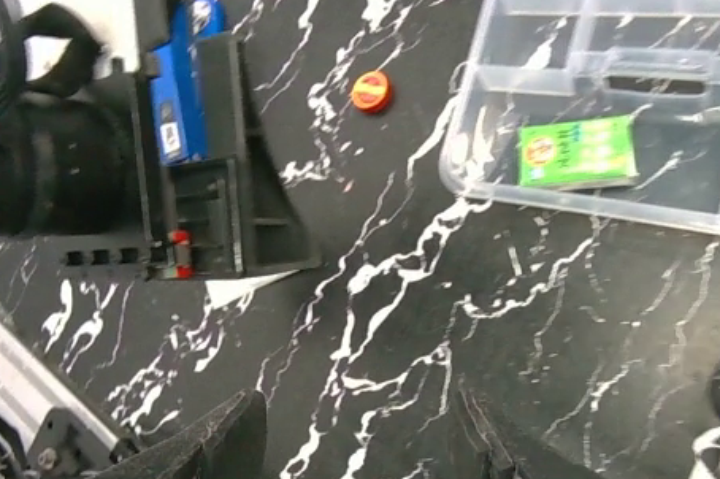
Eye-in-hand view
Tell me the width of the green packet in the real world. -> 3.4 centimeters
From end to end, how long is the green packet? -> 5.8 centimeters
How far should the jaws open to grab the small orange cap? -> 2.6 centimeters
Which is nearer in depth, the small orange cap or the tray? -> The tray
